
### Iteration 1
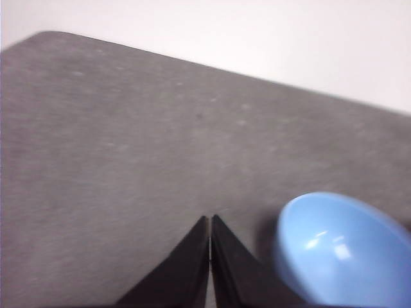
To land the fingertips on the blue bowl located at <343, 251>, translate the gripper 13.2 centimeters right, 12.1 centimeters down and 13.4 centimeters forward.

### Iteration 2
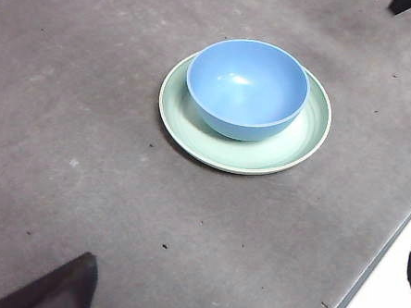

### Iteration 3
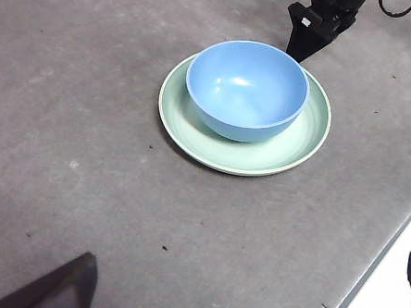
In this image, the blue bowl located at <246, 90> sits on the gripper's left.

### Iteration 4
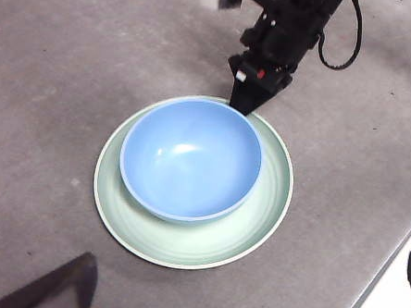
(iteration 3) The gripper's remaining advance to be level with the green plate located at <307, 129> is 37.7 centimeters.
